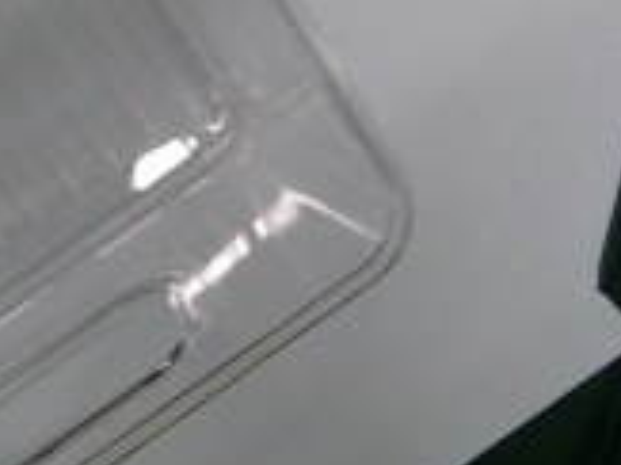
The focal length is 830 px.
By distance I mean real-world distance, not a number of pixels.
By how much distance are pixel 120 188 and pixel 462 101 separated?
0.275ft

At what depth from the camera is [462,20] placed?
0.197 meters

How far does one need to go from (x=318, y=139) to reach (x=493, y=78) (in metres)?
0.045

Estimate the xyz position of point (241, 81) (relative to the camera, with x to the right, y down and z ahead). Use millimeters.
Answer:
(-16, -33, 182)

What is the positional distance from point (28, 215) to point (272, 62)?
0.208 feet

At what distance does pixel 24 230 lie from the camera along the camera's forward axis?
0.175m

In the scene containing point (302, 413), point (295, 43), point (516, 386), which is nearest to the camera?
point (295, 43)

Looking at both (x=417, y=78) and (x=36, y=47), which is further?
(x=417, y=78)

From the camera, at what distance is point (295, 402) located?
0.701 feet

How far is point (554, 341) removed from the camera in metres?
0.236

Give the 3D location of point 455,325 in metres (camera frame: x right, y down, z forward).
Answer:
(0.035, 0.023, 0.223)

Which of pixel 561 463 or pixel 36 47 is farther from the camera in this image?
pixel 561 463

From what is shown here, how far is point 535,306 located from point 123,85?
123 millimetres

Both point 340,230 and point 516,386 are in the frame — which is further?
point 516,386

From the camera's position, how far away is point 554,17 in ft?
0.674

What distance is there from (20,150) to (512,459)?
16.1 cm

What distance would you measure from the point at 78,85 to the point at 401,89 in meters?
0.075

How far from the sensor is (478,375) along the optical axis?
0.231m

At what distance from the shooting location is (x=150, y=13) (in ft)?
0.558

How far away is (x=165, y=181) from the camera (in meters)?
0.183

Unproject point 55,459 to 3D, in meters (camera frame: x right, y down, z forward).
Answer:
(-0.062, 0.055, 0.195)

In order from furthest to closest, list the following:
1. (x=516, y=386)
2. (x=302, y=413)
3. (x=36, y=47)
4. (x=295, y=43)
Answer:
1. (x=516, y=386)
2. (x=302, y=413)
3. (x=295, y=43)
4. (x=36, y=47)

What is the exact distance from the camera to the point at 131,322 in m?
0.191
